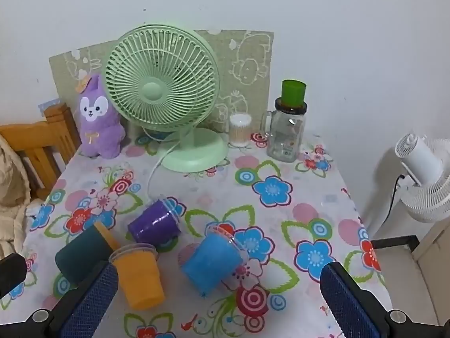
Is a small cleared corner of the counter enough for the green desk fan @ (161, 77) if it's enough for the blue cup @ (219, 254)?
=> No
Were this image turned on its side counterclockwise, would the blue cup @ (219, 254) be shown above or below the purple plush toy @ (102, 132)?
=> Above
Going sideways from the left border of the picture to the blue cup @ (219, 254), would the path cross the purple plush toy @ (102, 132)'s horizontal position?
=> Yes
In a depth image where larger numbers mean farther from the camera, which would have the larger value, the purple plush toy @ (102, 132) or the purple cup @ (155, 227)?
=> The purple plush toy
Would a sticker reading 'bigger of the pair' be misplaced if it went on the blue cup @ (219, 254) rather than the green desk fan @ (161, 77)?
=> Yes
Moving at the same steady speed straight from the camera, which could the gripper reach last, the purple plush toy @ (102, 132) or the purple cup @ (155, 227)?
=> The purple plush toy
